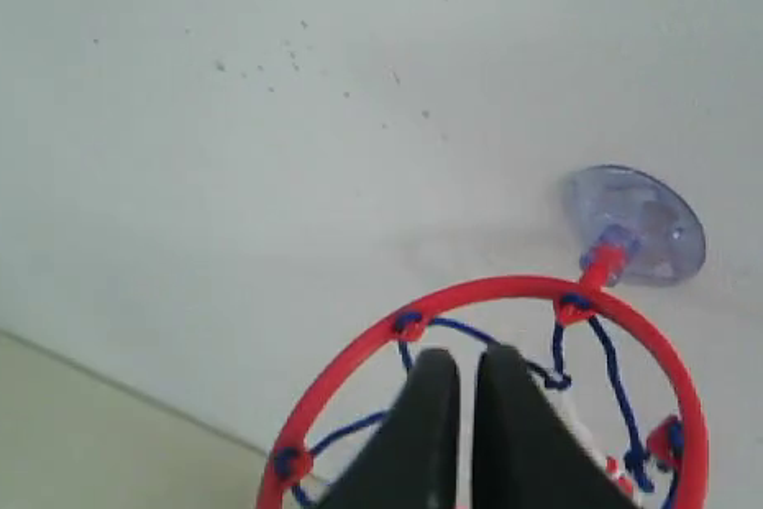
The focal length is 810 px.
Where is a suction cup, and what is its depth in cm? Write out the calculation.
Location: (622, 207)
Opposite edges: (575, 225), (701, 225)
Span in the image = 701 − 575 = 126 px
Actual span ≈ 3.7 cm
Distance from the camera = focal length × actual span / span in the image = 810 × 3.7 / 126 = 23.8 cm
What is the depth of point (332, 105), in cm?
27.1
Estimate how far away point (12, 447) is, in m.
0.623
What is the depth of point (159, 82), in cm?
32.3
